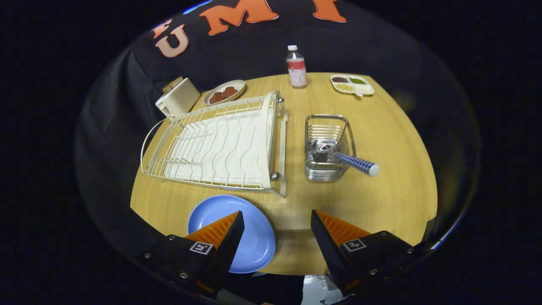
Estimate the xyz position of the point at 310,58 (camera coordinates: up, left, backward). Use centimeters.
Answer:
(50.2, -15.6, -44.2)

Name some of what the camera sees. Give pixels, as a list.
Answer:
- table (393, 203)

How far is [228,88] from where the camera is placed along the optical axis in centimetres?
50.5

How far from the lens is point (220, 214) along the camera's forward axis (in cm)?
24.0

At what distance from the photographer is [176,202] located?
11.32 inches

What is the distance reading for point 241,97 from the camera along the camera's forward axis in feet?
1.537

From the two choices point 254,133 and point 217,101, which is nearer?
point 254,133

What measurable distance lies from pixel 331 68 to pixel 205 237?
73.3 cm

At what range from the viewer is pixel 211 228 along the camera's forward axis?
0.322 feet

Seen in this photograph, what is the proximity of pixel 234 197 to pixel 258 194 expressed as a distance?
47 mm

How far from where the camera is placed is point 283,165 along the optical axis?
0.270 metres

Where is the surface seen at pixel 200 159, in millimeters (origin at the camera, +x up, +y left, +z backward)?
(-4, 200, -332)

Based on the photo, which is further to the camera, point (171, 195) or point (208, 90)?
point (208, 90)

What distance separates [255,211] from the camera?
0.219 m

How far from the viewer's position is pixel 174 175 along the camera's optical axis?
1.086 ft

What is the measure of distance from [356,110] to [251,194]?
1.175 feet

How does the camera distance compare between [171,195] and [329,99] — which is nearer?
[171,195]

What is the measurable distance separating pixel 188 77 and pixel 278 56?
56.3 cm
